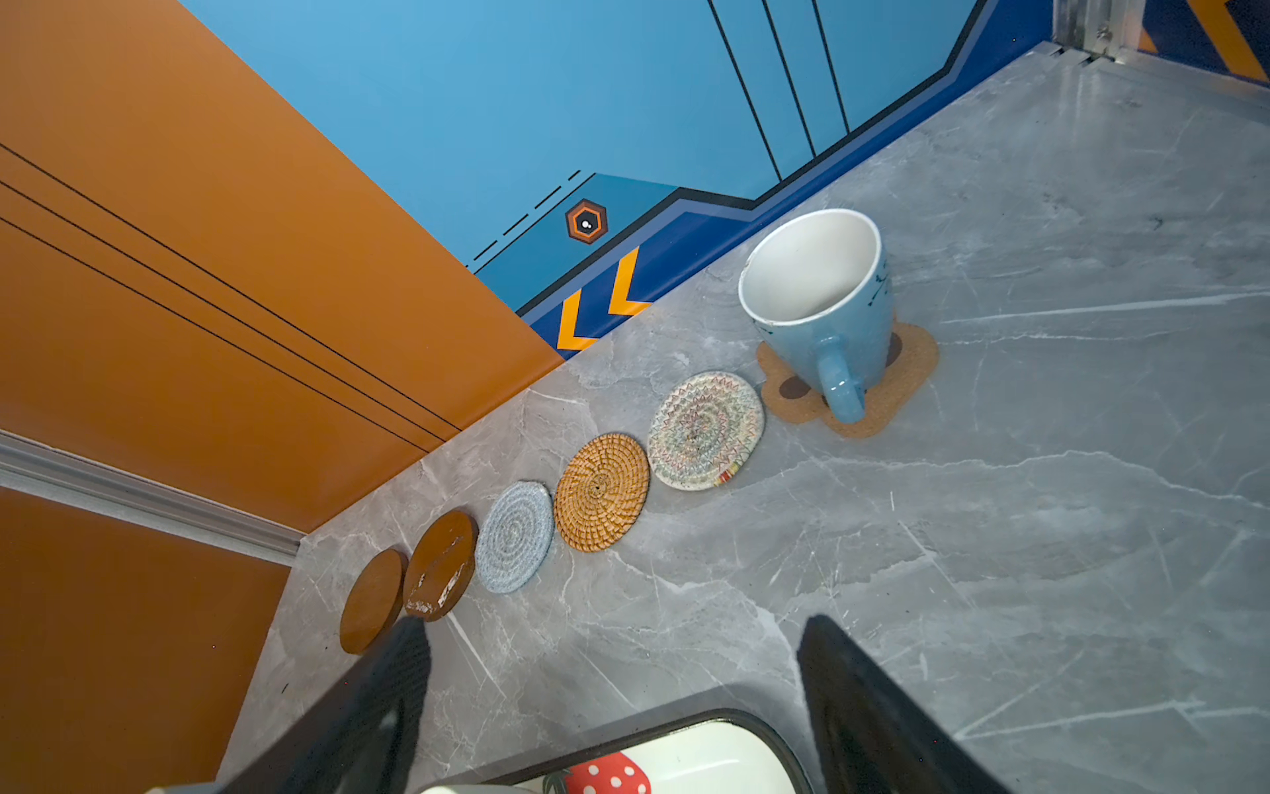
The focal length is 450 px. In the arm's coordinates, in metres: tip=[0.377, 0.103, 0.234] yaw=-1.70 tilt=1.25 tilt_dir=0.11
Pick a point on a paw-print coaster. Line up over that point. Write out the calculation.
Paw-print coaster: pixel (913, 358)
Going straight down, the gripper lands at: (861, 725)
Gap right in the picture ≈ 0.100 m
Gap up in the picture ≈ 0.187 m
Picture right, in the arm's axes = (cos(yaw), sin(yaw)) = (cos(-1.70), sin(-1.70)) = (-0.129, -0.992)
Picture up, in the arm's axes = (-sin(yaw), cos(yaw)) = (0.992, -0.129)
Move = gap right · picture right + gap up · picture up = 0.100 · (-0.129, -0.992) + 0.187 · (0.992, -0.129) = (0.173, -0.123) m
New position = tip + move = (0.377, 0.103) + (0.173, -0.123) = (0.550, -0.020) m
Length of the move = √(0.173² + (-0.123)²) = 0.212 m
Already lined up (within 0.02 m)? 0.212 ≥ 0.02, so no
